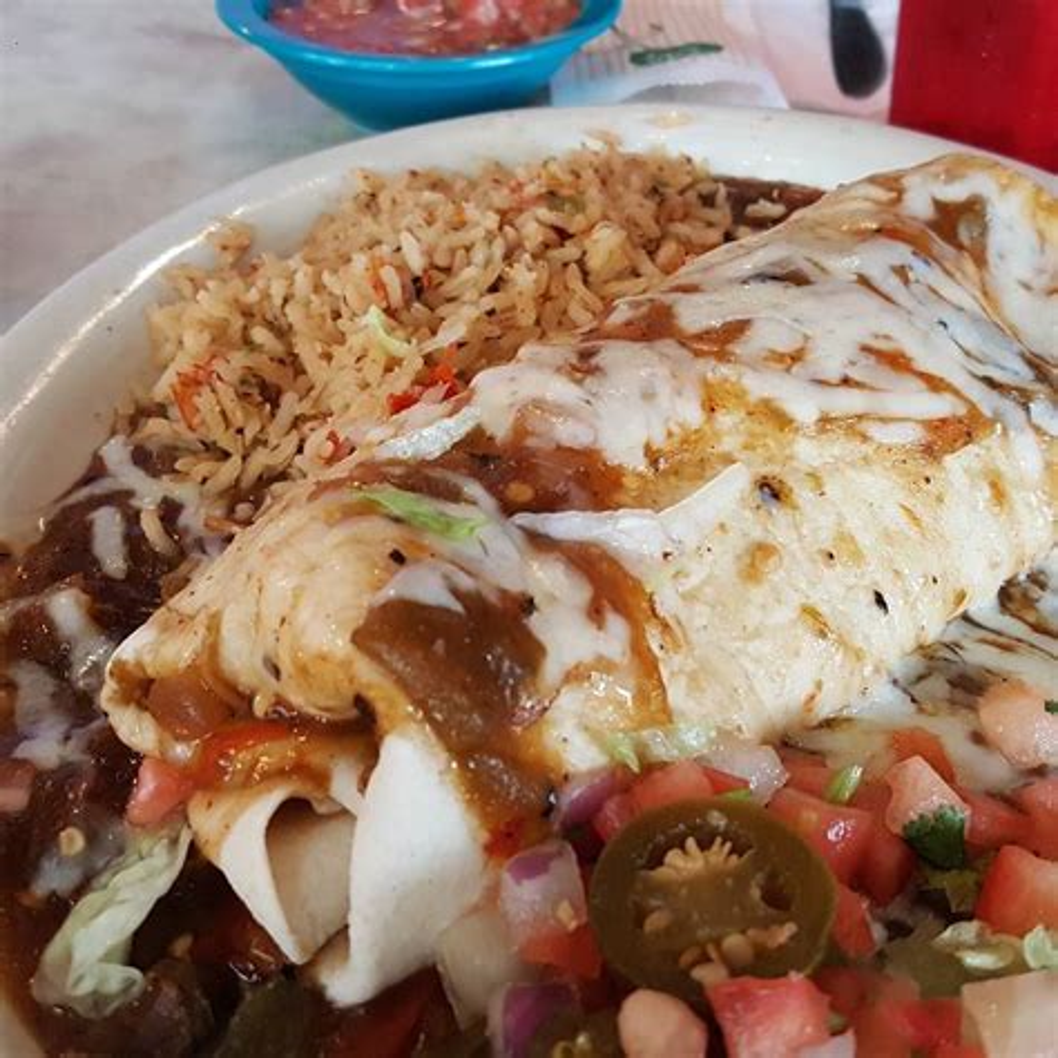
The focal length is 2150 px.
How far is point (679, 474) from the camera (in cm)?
36.6
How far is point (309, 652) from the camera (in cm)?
32.5
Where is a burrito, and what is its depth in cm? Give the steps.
Position in the image: (619, 559)
Endpoints: (190, 820), (1054, 277)
Size in the image = √((1054 - 190)² + (820 - 277)²) = 1020 px
Physical size ≈ 17.0 cm
Distance from the camera = focal length × physical size / size in the image = 2150 × 17.0 / 1020 = 35.8 cm
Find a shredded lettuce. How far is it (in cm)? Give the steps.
Position in the image: (110, 927)
Endpoints: (61, 1005), (170, 826)
Size in the image = √((170 - 61)² + (1005 - 826)²) = 210 px
Physical size ≈ 3.4 cm
Distance from the camera = focal length × physical size / size in the image = 2150 × 3.4 / 210 = 34.8 cm
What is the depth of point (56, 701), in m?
0.400
